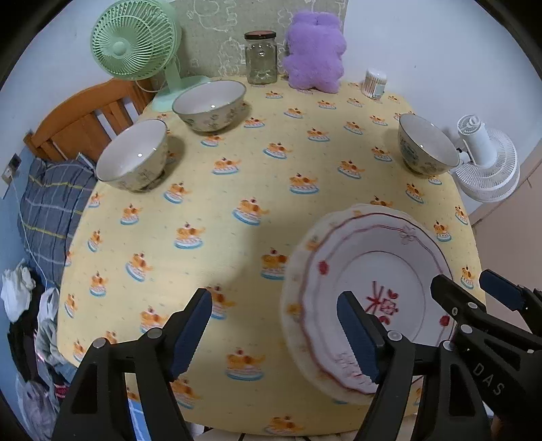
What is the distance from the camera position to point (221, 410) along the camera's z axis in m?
0.160

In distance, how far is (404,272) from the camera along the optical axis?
0.196 m

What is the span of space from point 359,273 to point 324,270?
0.159 ft

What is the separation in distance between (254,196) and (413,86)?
614 mm

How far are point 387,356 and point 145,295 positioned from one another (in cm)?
25.4

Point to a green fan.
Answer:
(133, 41)

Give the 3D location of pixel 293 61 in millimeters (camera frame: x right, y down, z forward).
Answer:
(45, -391, 341)

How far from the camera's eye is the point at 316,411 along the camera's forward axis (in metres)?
0.160

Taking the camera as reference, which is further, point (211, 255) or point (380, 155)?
point (380, 155)

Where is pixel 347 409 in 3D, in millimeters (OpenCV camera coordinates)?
(81, 189, 158)

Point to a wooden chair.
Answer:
(78, 126)

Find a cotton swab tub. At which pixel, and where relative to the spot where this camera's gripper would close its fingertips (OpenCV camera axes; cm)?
(374, 83), offset (24.6, -40.8, 23.1)

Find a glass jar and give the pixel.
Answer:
(261, 58)

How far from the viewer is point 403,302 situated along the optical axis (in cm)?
18.4

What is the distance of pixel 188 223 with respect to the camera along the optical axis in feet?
0.833

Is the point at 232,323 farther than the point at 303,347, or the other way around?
the point at 232,323

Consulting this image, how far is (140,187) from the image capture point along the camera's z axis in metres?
0.251

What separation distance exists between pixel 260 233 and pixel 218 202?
0.241 feet

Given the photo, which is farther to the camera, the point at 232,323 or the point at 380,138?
the point at 380,138

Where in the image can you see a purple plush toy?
(314, 58)

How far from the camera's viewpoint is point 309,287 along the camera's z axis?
0.170m

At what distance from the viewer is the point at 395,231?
0.642 ft
